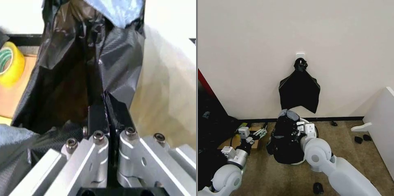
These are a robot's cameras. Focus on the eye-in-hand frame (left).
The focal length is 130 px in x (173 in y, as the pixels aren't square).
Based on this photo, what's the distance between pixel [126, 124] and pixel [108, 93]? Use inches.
1.6 inches
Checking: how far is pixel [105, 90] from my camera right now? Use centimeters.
13.6 centimeters
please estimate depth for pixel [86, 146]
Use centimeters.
7.8 centimeters
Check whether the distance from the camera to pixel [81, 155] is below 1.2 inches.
no
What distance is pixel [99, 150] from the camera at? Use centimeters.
8.4 centimeters
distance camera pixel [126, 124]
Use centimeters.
9.9 centimeters
